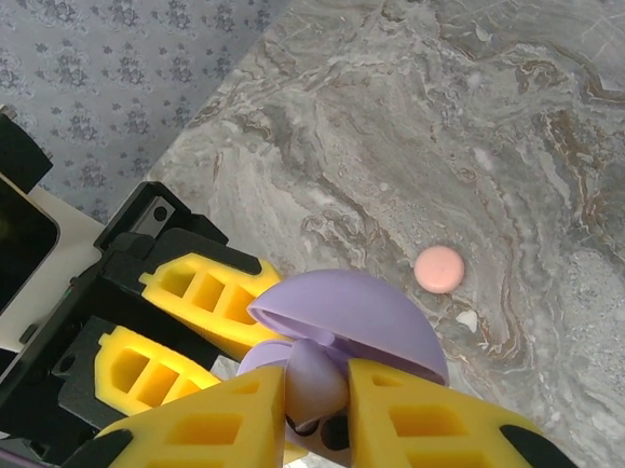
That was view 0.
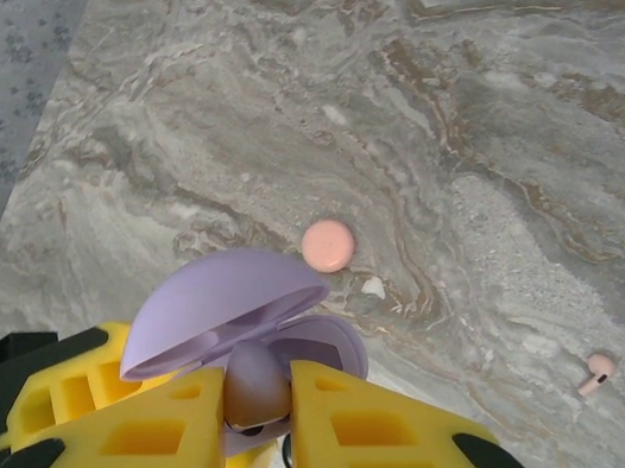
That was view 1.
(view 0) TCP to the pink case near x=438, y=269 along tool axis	29.4 centimetres
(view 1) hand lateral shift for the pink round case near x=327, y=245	6.9 centimetres right
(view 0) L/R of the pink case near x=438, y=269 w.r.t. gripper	right
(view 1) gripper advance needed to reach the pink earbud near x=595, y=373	17.9 centimetres
